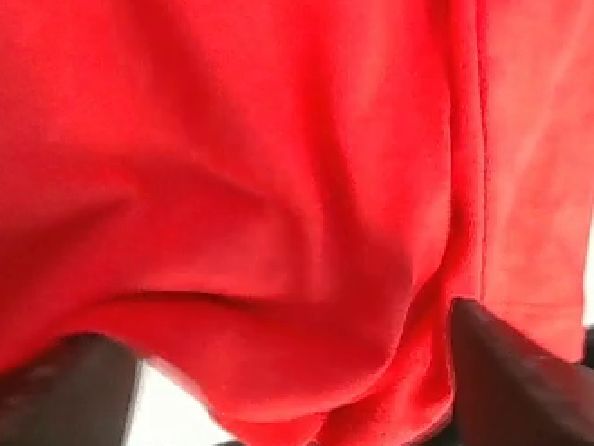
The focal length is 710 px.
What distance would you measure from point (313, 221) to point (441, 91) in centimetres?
4.1

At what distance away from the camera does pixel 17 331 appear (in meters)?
0.121

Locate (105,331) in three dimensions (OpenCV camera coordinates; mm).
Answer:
(-35, 20, 129)

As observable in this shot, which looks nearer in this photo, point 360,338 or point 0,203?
point 0,203

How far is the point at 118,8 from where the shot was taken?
117mm

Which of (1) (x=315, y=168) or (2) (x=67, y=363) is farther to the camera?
(1) (x=315, y=168)

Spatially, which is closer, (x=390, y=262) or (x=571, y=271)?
(x=390, y=262)

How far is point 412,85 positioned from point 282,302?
0.053 meters

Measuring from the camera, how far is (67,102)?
116mm

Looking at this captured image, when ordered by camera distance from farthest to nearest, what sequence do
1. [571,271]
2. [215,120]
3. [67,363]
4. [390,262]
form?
[571,271] → [390,262] → [215,120] → [67,363]

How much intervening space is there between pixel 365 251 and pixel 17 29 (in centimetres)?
8.1

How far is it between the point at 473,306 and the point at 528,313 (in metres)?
0.079

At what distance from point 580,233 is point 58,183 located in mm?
155

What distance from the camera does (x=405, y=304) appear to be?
0.158 metres

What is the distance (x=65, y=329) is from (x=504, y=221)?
11.6 cm

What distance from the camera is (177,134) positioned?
0.129 m

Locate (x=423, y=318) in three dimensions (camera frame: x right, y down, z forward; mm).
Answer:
(31, 23, 172)

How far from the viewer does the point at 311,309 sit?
5.98 inches

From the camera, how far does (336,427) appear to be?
173mm

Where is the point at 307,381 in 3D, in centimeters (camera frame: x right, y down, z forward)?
(0.2, 3.4, 15.0)

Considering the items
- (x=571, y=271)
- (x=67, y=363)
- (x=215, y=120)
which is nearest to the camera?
(x=67, y=363)

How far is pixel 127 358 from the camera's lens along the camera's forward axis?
140mm

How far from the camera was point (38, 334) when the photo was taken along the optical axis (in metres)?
0.123
